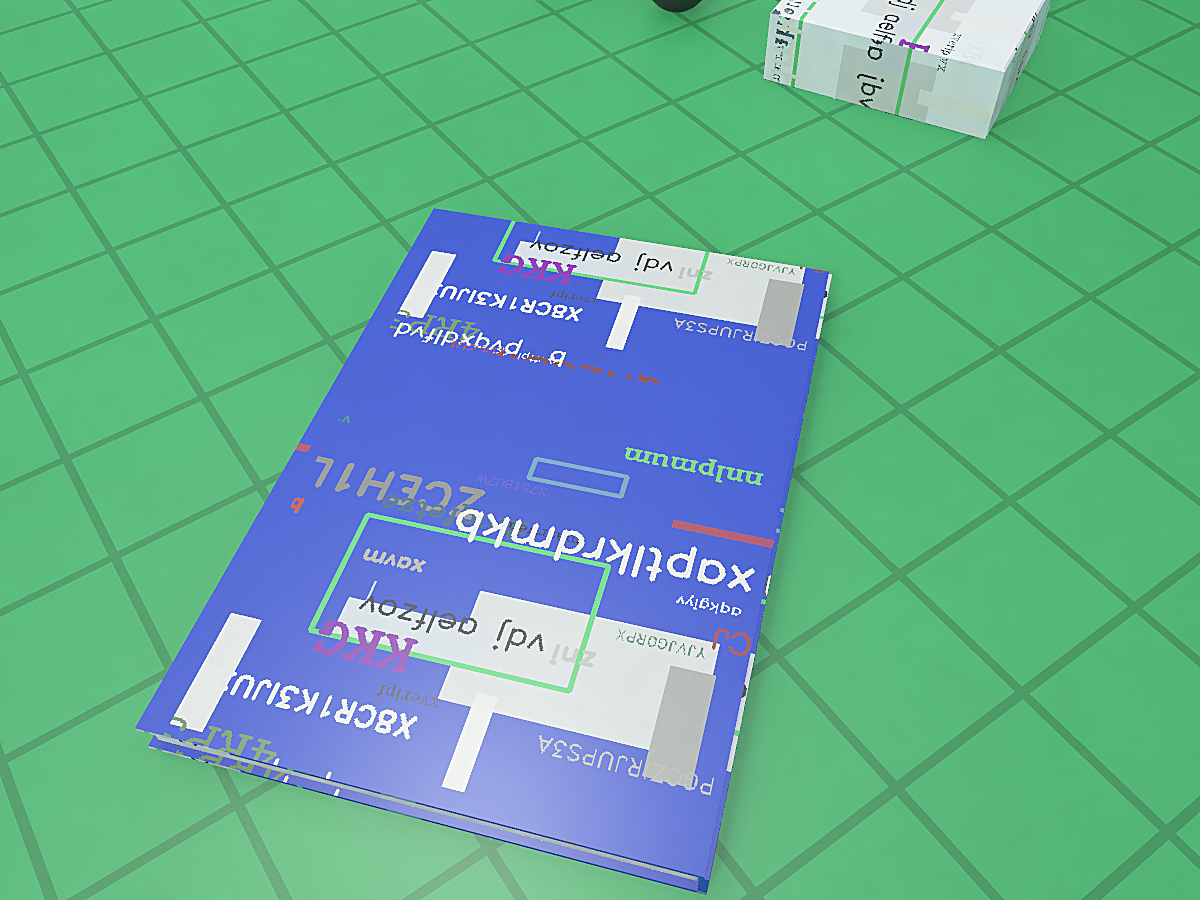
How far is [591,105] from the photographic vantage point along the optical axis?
41.5 cm

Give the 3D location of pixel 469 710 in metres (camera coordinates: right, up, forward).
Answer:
(-0.029, -0.058, 0.247)

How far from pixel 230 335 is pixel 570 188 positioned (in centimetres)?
12.4

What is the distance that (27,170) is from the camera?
1.294 ft

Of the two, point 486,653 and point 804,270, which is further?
point 804,270

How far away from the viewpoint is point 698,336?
32.1cm

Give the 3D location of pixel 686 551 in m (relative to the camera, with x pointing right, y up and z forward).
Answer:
(0.021, -0.025, 0.273)

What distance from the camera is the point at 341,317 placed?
0.34 metres

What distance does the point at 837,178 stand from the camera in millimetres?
384

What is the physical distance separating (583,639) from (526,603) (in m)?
0.02

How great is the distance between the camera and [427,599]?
26.6 centimetres

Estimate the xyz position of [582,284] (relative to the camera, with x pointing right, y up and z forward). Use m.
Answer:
(-0.005, 0.050, 0.336)

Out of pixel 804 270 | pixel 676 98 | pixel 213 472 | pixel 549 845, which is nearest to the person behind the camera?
pixel 549 845

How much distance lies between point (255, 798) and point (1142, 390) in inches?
10.19

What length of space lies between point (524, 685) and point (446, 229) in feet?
0.54

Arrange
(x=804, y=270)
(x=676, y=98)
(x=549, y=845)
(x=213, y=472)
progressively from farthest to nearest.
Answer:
(x=676, y=98)
(x=804, y=270)
(x=213, y=472)
(x=549, y=845)

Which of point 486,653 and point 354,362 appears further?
point 354,362

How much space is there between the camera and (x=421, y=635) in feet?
0.85

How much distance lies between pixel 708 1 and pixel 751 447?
24.9cm

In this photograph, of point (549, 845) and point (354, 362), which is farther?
point (354, 362)

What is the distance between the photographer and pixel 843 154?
393mm

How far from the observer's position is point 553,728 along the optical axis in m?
0.24

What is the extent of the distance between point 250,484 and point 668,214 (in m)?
0.16
